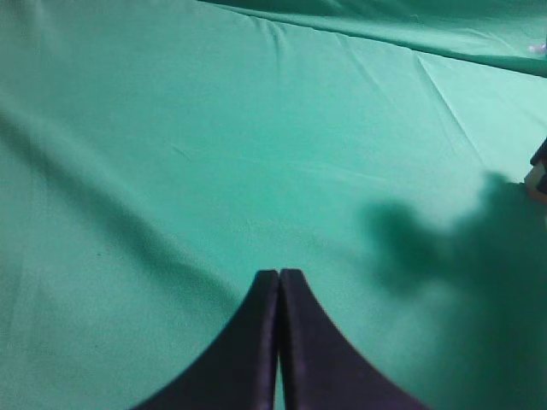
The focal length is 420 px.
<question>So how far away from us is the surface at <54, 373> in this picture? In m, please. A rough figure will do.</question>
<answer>Depth: 0.19 meters.</answer>
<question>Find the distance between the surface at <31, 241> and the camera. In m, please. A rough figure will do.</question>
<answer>Close to 0.24 meters.</answer>
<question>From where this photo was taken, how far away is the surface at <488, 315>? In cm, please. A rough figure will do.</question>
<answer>Roughly 26 centimeters from the viewpoint.</answer>
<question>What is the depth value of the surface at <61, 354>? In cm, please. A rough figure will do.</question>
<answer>20 centimeters, roughly.</answer>
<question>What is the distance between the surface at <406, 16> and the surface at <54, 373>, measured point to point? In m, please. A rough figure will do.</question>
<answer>I get 0.56 meters.</answer>
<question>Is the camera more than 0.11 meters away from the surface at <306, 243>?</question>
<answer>yes</answer>
